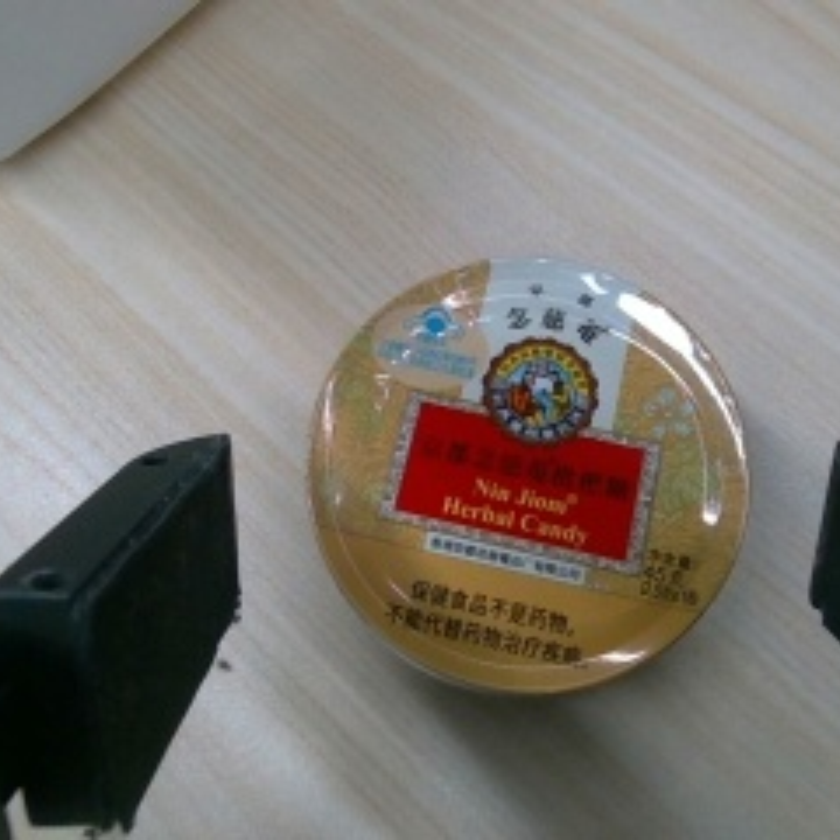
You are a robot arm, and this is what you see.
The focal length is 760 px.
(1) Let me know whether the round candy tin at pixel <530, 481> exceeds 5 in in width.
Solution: No.
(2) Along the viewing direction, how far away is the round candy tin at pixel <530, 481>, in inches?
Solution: ~4.6 in.
